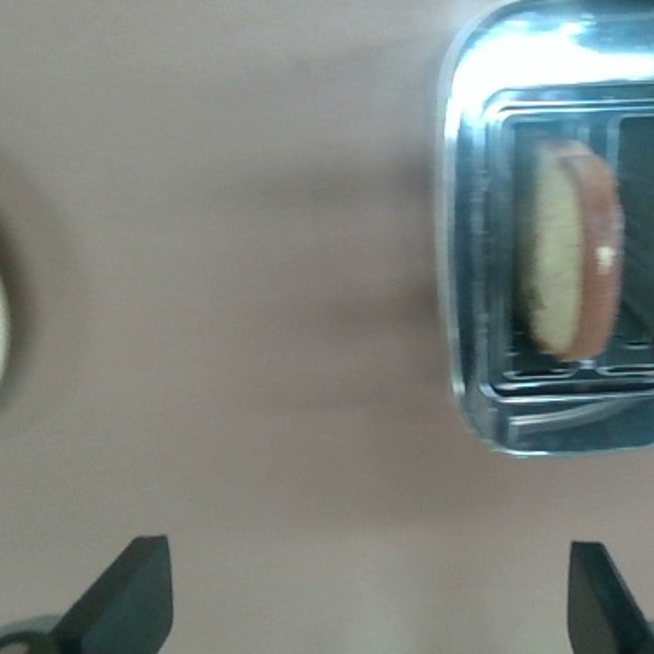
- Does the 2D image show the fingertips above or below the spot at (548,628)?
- above
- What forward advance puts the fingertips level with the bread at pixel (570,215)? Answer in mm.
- 152mm
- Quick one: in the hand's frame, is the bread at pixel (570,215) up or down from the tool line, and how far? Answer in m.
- up by 0.085m
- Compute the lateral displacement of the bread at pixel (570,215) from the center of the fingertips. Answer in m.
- right by 0.079m
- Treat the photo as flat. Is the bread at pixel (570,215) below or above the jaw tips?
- above
